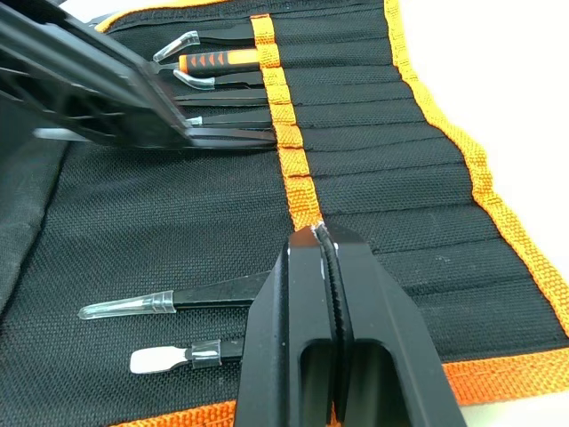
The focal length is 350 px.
1. If I'm looking through this camera, how far away is the surface at column 274, row 296?
Approx. 0.069 m.
2. Could you check which is nearer to the camera, the surface at column 300, row 38 or the surface at column 175, row 299?
The surface at column 175, row 299.
3. Can you tell how far the surface at column 386, row 298 is from the camera?
Approx. 0.065 m.
4. which one is more distant the surface at column 300, row 94 or the surface at column 124, row 387
The surface at column 300, row 94.
5. i need the depth for the surface at column 36, row 413
Approx. 0.083 m.
6. If I drew a straight line from the surface at column 175, row 299 to the surface at column 300, row 38, how long would it be?
Approx. 0.147 m.
